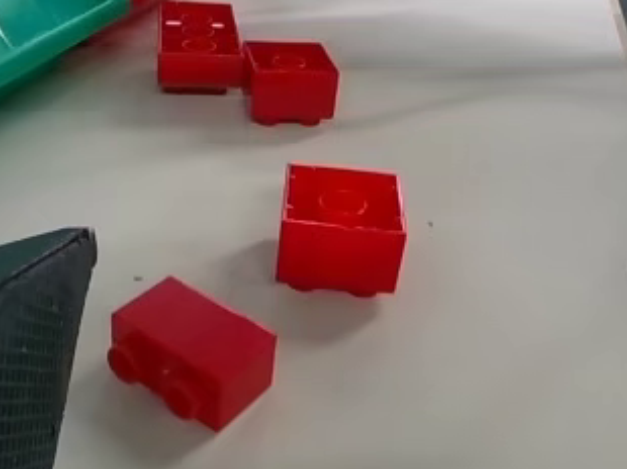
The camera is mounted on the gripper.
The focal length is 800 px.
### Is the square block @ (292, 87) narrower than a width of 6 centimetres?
yes

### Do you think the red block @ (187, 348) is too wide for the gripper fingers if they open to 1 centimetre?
yes

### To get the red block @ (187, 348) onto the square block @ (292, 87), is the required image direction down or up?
up

